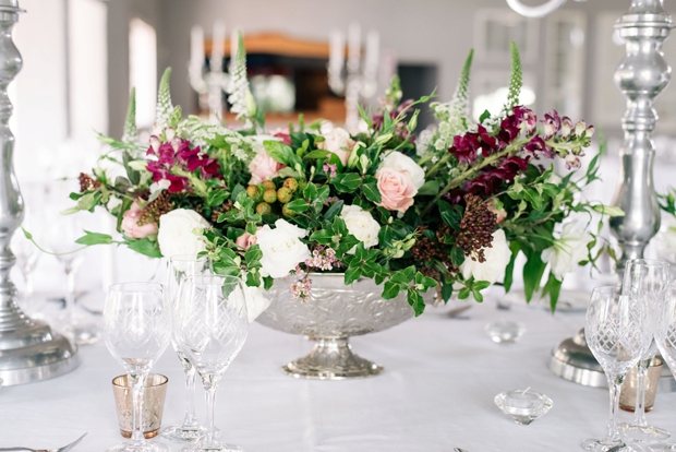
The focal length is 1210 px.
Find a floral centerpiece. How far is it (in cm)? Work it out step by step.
Position in the image: (354, 194)
Opposite edges: (71, 194), (616, 212)
Size in the image = sqrt((616 - 71)^2 + (212 - 194)^2) = 545 px
Real size ≈ 69.0 cm
Depth = focal length * real size / size in the image = 1210 * 69.0 / 545 = 153.2 cm
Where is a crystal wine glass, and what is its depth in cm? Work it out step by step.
Position in the image: (189, 369)
Opposite edges: (184, 256), (186, 439)
Size in the image = sqrt((186 - 184)^2 + (439 - 256)^2) = 183 px
Real size ≈ 21.0 cm
Depth = focal length * real size / size in the image = 1210 * 21.0 / 183 = 138.9 cm
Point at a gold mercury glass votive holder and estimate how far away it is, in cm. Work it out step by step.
Position in the image: (148, 404)
Opposite edges: (130, 437), (148, 373)
Size in the image = sqrt((148 - 130)^2 + (437 - 373)^2) = 66 px
Real size ≈ 7.6 cm
Depth = focal length * real size / size in the image = 1210 * 7.6 / 66 = 139.3 cm
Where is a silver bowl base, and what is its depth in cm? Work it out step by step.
Position in the image: (332, 363)
Opposite edges: (282, 366), (381, 366)
Size in the image = 381 - 282 = 99 px
Real size ≈ 13.3 cm
Depth = focal length * real size / size in the image = 1210 * 13.3 / 99 = 162.6 cm
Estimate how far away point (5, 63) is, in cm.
160.7
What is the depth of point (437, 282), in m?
1.542
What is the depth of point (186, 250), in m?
1.504
